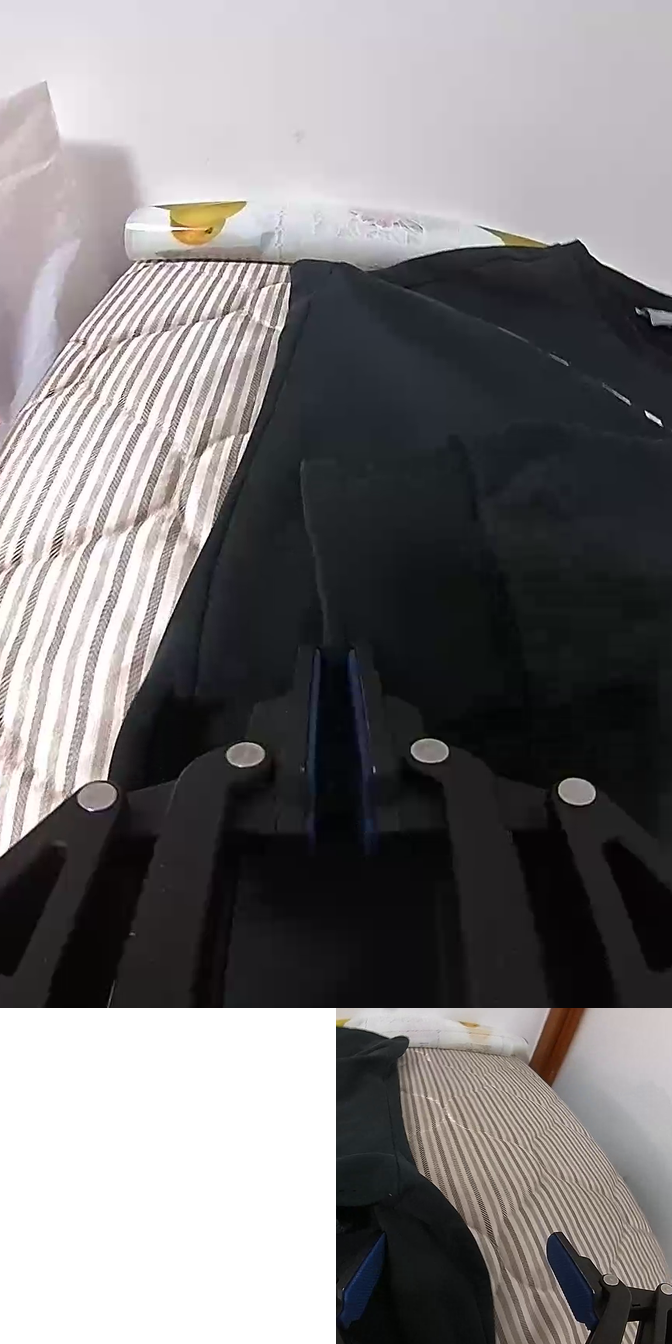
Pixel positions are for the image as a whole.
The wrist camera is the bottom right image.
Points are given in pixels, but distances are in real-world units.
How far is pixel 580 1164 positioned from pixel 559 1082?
0.311 m

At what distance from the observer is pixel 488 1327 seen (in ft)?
0.325

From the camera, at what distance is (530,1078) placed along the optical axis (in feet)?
1.142

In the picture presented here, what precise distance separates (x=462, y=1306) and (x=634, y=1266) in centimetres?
17.0

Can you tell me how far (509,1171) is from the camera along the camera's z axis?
19.3cm

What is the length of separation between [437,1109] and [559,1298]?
20.3 cm

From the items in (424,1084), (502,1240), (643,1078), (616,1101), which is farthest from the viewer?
(616,1101)

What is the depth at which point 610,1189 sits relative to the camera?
23.4cm

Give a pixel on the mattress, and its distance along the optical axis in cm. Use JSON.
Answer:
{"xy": [536, 1163], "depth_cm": 21.5}

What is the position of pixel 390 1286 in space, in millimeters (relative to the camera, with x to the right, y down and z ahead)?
(-54, 55, 90)

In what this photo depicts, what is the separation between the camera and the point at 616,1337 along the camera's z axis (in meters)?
0.048

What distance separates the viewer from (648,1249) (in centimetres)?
19.8

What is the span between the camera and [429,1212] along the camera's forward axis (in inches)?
4.63

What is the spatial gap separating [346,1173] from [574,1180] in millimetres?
197

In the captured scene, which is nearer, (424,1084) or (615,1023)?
(424,1084)

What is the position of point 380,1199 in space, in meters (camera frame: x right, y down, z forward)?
(-0.066, 0.013, 0.107)

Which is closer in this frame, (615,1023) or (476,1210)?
(476,1210)

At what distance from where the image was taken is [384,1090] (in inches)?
6.89
